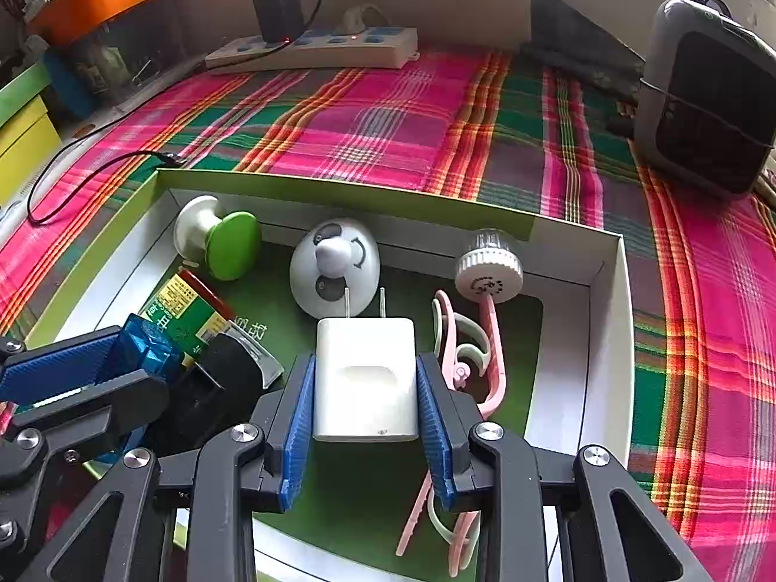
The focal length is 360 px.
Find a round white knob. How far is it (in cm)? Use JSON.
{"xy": [488, 269], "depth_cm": 12.6}
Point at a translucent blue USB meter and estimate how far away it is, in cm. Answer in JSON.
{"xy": [146, 349], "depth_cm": 10.2}
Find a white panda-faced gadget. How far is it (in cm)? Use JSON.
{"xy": [335, 269], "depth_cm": 13.7}
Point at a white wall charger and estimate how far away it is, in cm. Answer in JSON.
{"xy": [367, 384], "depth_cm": 10.6}
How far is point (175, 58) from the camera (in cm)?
47.6
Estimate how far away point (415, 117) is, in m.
0.242
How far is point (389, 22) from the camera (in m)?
0.367
